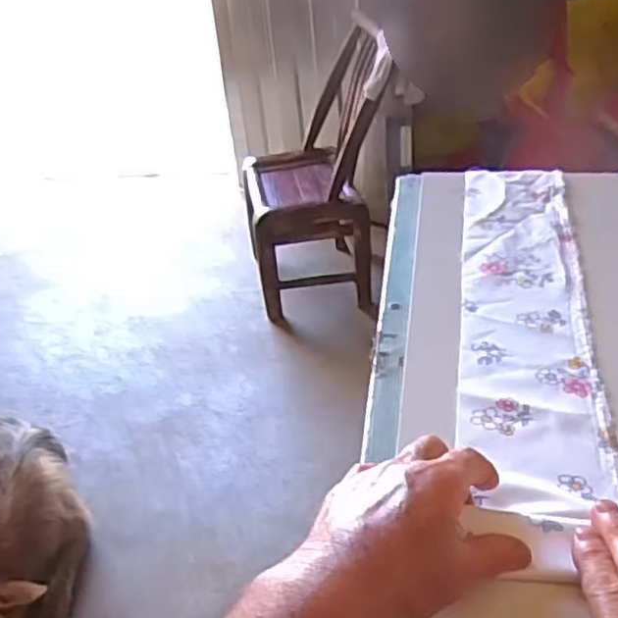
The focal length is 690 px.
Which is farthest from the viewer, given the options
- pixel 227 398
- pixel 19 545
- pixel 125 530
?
pixel 227 398

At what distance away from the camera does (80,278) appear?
1989 mm

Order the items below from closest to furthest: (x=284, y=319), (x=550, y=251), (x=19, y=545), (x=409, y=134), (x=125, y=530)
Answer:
(x=550, y=251) < (x=19, y=545) < (x=125, y=530) < (x=284, y=319) < (x=409, y=134)

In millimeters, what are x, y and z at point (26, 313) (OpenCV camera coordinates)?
(-719, 17, 1826)

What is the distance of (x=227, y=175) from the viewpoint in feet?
8.57

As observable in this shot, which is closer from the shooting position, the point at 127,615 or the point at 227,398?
the point at 127,615

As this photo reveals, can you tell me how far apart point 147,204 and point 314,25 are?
858 mm

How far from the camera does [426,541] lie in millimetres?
319

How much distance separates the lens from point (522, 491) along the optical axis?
0.41 meters

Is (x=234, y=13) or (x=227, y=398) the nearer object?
(x=227, y=398)

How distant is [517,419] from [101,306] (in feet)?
5.20

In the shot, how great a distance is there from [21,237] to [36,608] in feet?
4.39

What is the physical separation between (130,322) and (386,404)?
1.39m

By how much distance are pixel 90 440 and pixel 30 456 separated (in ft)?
0.96

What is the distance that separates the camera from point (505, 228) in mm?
707

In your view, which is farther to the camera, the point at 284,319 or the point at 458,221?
the point at 284,319

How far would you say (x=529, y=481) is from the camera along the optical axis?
42.3 cm

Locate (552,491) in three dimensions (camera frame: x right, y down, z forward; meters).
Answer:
(0.152, 0.114, 0.413)

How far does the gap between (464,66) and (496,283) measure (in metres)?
1.60

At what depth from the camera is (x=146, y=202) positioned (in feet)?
8.04

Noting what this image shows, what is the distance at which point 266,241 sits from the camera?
1.64 m

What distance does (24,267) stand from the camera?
1988 millimetres

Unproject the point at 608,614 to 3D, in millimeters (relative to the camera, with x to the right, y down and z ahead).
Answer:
(148, 151, 321)
